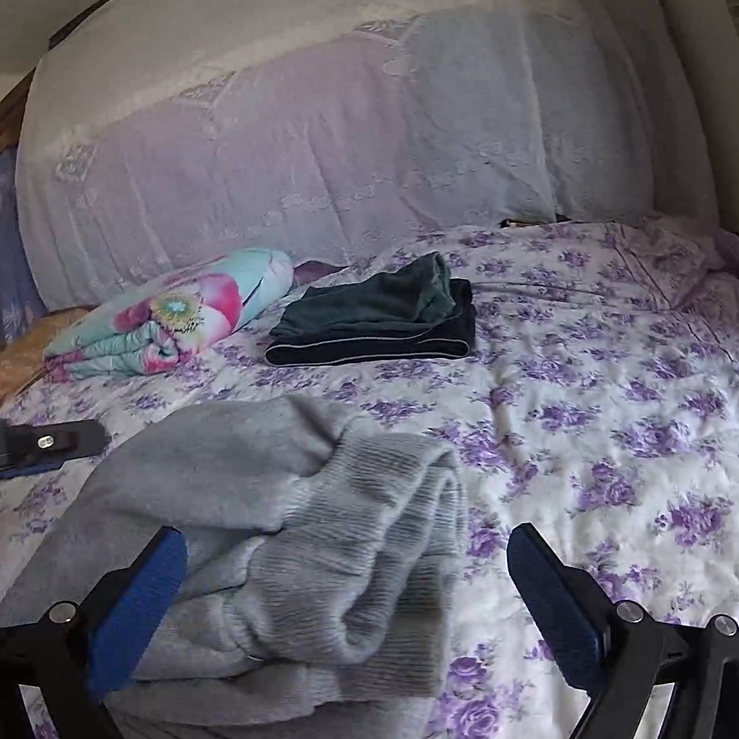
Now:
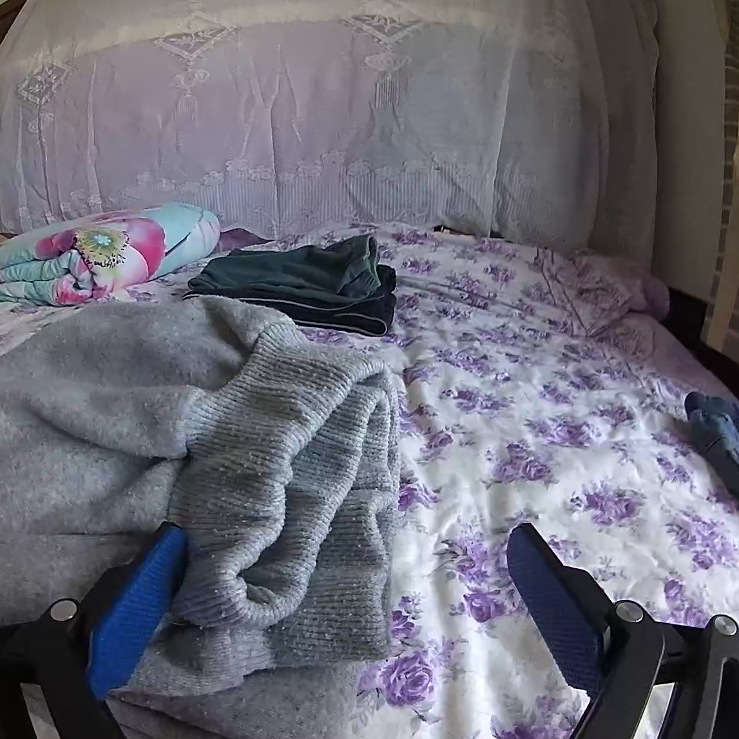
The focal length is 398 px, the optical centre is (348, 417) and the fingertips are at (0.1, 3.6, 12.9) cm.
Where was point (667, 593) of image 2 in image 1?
out of view
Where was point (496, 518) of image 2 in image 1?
[578, 552]
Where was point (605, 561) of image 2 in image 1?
[685, 587]
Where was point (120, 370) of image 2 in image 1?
[216, 463]
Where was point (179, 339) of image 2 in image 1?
[270, 432]
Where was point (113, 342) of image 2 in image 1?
[208, 439]
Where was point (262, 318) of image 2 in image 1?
[345, 413]
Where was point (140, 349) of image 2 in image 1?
[235, 443]
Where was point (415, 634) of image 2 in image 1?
[486, 680]
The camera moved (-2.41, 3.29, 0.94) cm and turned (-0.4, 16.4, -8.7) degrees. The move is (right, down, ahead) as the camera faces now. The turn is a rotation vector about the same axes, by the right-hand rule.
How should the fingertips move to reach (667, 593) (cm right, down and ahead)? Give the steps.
In image 1: out of view, so can't triangulate
Depth by eye ≈ 14.6 cm
Right of the camera ≈ 17.2 cm
Down from the camera ≈ 9.5 cm
Offset = (right, down, depth) − fingertips = (17.2, 9.5, 14.6) − (0.1, 3.6, 12.9) = (17.1, 5.9, 1.7) cm
Between the fingers? no
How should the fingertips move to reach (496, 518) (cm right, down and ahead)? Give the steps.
In image 1: (578, 552)
Lens distortion: too large to triangulate
Depth by eye ≈ 20.7 cm
Right of the camera ≈ 8.3 cm
Down from the camera ≈ 5.7 cm
Offset = (right, down, depth) − fingertips = (8.3, 5.7, 20.7) − (0.1, 3.6, 12.9) = (8.2, 2.1, 7.8) cm
Between the fingers? no
